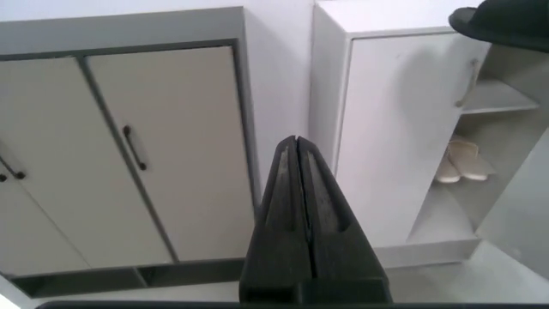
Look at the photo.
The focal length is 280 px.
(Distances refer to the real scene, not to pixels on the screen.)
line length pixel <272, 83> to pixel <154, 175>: 438 mm.
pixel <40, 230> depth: 822 mm.
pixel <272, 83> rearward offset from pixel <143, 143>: 256 mm.
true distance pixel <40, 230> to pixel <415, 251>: 1214 mm.
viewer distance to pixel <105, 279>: 1014 mm.
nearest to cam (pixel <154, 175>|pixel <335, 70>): Pixel <335, 70>.
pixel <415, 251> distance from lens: 1044 mm.
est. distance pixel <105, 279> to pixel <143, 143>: 671 mm.
